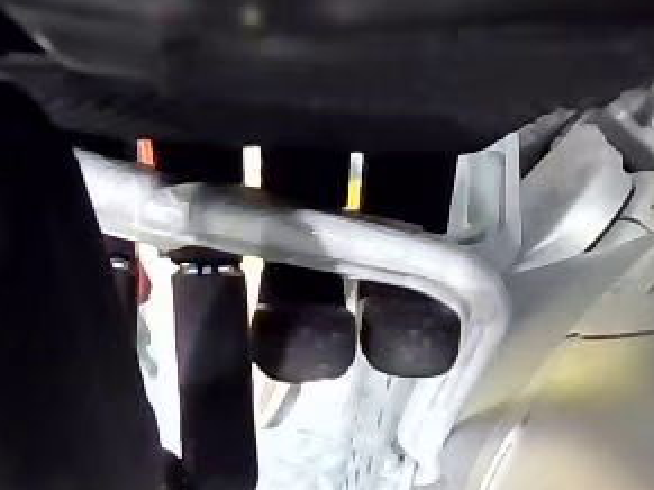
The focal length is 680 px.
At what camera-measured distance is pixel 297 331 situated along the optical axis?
12.1cm

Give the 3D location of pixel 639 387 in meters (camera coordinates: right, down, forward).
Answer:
(0.063, 0.029, 0.137)

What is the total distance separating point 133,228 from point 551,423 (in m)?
0.10

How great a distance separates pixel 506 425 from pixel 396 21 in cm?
13.0

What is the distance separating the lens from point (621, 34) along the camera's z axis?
0.06m

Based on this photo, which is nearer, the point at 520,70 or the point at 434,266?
the point at 520,70

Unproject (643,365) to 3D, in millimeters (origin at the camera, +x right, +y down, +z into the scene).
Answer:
(66, 25, 140)

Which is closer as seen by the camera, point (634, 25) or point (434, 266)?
point (634, 25)

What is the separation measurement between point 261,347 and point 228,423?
0.59 inches

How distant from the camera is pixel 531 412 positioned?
0.511ft

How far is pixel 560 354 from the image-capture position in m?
0.16

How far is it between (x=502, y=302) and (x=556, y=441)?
52 millimetres

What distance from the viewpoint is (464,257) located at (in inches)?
4.17

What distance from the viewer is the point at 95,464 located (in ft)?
0.20

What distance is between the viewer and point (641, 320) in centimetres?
14.9

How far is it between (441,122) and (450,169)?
33mm

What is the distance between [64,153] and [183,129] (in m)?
0.02

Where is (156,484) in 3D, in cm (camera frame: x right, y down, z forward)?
(-1.9, 2.7, 7.6)

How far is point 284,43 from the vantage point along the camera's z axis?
53 mm

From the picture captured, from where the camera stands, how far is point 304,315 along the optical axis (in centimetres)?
12.1

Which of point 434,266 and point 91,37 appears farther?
point 434,266
